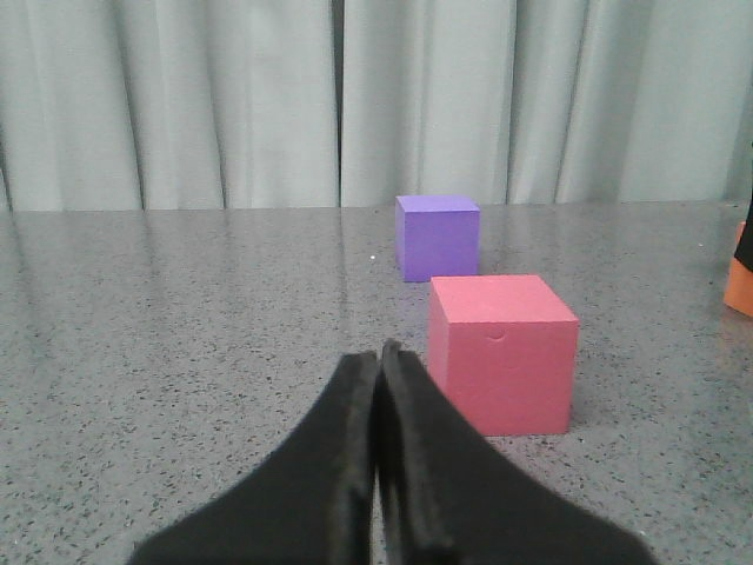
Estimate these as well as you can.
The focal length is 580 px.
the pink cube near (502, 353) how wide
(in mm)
77 millimeters.

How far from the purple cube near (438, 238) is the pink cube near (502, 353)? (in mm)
211 millimeters.

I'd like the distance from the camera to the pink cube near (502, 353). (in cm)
26.3 centimeters.

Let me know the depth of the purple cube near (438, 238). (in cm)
46.5 centimeters.

